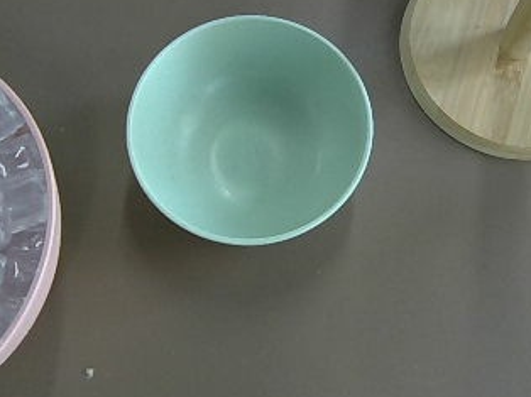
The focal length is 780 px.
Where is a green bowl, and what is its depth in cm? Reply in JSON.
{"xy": [249, 115], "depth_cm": 47.4}
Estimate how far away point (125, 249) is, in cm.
46.2
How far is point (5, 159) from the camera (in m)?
0.395
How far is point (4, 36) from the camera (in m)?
0.502
